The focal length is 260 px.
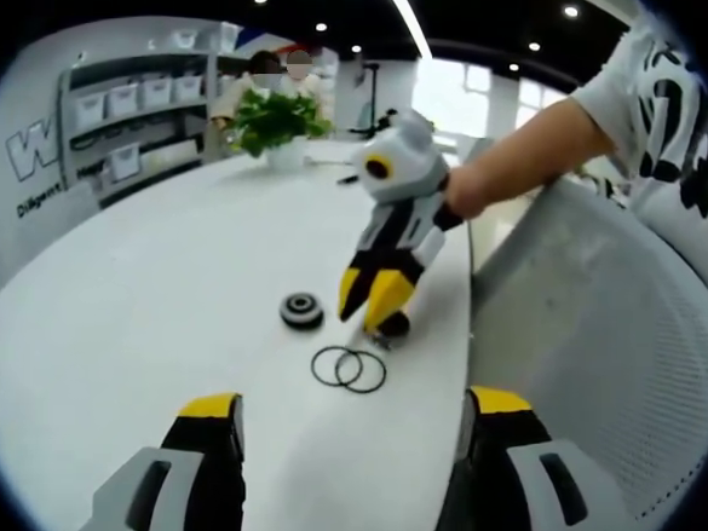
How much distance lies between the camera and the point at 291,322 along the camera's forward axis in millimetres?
235

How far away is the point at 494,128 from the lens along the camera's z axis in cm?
362.8

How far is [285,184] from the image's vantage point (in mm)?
685

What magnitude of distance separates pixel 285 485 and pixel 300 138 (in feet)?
2.92

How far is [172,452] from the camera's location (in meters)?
0.05

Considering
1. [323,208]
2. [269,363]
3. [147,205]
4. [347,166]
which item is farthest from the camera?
[347,166]

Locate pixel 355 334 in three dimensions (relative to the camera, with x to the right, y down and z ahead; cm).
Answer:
(0.1, 6.6, 24.2)

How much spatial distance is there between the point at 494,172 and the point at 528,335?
181 millimetres

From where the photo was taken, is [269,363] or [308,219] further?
[308,219]

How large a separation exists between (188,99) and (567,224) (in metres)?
2.57

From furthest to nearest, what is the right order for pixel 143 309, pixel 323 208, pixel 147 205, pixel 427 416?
pixel 147 205 → pixel 323 208 → pixel 143 309 → pixel 427 416

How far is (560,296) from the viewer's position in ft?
0.61

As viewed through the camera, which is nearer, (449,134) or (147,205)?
(147,205)

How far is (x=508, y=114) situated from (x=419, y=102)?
167.3 cm

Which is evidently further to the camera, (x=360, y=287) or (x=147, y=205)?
(x=147, y=205)

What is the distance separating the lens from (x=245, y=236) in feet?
1.34

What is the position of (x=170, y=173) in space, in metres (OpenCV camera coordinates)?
(-1.757, -0.908, 1.901)

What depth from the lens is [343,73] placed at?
145.80 inches

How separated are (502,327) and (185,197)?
0.80m

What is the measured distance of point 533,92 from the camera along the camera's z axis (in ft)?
10.06

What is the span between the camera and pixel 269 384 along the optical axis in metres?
0.19

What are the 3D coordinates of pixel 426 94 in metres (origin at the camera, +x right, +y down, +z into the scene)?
(1.278, -3.019, 3.695)

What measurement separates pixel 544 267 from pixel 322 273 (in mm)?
265
